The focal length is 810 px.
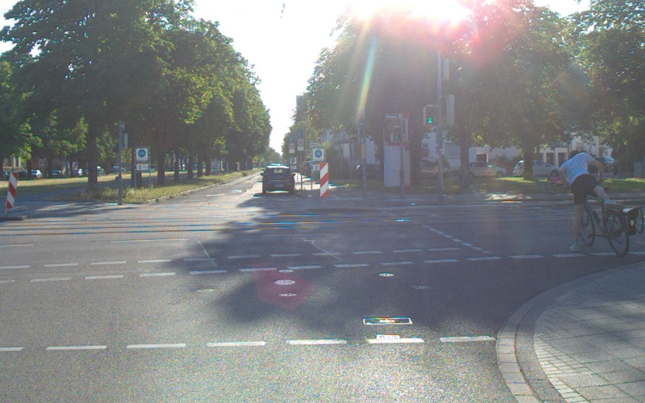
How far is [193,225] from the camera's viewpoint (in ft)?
62.2

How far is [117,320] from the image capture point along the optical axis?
821cm

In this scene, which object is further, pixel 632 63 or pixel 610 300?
pixel 632 63

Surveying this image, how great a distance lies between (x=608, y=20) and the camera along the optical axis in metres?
35.9

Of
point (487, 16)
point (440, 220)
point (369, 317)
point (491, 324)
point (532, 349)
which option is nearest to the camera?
point (532, 349)

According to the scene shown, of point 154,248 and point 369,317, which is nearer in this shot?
point 369,317

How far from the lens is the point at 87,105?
117 ft

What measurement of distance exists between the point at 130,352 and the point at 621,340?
4131mm

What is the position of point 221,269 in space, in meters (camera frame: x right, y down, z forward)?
(-1.47, 0.94, 11.70)

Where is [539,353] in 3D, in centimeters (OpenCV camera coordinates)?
(177, 119, 664)

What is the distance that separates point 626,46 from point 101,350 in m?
30.8

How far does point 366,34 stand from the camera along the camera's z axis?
148 feet

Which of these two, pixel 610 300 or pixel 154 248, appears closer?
pixel 610 300

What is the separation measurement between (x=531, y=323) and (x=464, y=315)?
0.76 m

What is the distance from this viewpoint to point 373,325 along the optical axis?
782 centimetres

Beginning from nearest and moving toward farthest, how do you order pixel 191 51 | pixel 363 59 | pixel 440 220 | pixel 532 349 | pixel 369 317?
1. pixel 532 349
2. pixel 369 317
3. pixel 440 220
4. pixel 363 59
5. pixel 191 51

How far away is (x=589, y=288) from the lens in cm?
962

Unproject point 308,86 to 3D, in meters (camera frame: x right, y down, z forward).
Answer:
(-0.94, -7.48, 54.88)

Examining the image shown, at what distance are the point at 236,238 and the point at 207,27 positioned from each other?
36.6m

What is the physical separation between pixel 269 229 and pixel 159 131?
44437 mm

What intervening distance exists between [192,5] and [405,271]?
40.2 metres

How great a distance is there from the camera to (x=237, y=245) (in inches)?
573

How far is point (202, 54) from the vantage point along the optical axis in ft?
157
